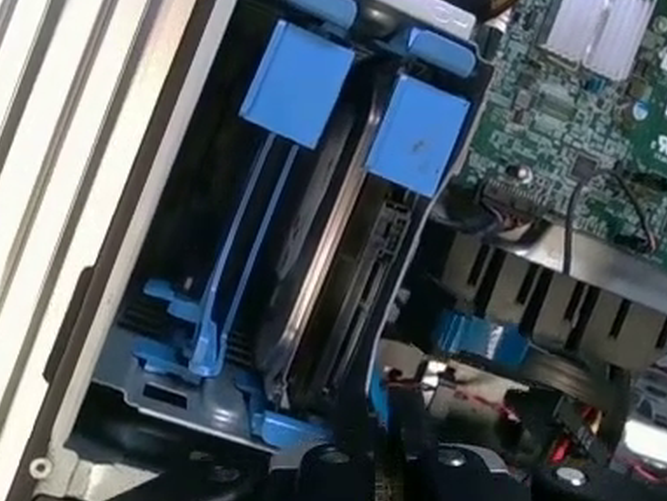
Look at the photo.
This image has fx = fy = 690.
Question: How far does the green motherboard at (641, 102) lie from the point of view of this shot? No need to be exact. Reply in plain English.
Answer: The depth of the green motherboard at (641, 102) is 33 cm.

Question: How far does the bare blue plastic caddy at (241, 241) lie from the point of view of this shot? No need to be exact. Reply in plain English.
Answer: The depth of the bare blue plastic caddy at (241, 241) is 21 cm.

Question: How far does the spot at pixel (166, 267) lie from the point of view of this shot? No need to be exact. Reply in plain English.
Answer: The depth of the spot at pixel (166, 267) is 21 cm.

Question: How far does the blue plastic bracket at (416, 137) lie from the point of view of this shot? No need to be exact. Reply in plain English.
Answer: The depth of the blue plastic bracket at (416, 137) is 17 cm.

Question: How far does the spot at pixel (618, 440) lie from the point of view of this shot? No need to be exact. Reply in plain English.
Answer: The depth of the spot at pixel (618, 440) is 26 cm.

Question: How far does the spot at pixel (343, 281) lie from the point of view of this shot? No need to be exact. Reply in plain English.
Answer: The depth of the spot at pixel (343, 281) is 19 cm.

